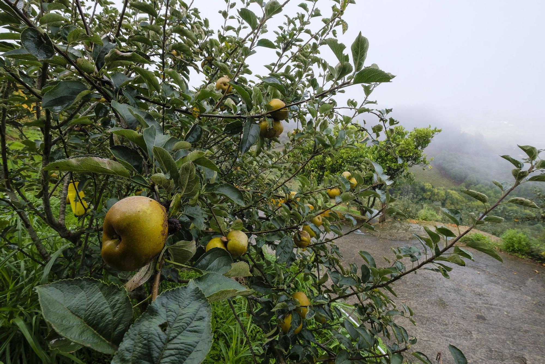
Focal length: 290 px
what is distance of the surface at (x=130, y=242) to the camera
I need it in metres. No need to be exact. 0.28 m
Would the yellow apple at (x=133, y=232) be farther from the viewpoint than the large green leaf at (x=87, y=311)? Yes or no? yes
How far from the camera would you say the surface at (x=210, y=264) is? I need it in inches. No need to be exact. 13 in
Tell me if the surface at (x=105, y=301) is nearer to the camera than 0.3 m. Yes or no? yes
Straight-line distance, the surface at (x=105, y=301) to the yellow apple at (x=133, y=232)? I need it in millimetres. 80 mm
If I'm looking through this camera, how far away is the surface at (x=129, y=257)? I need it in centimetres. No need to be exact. 29 cm
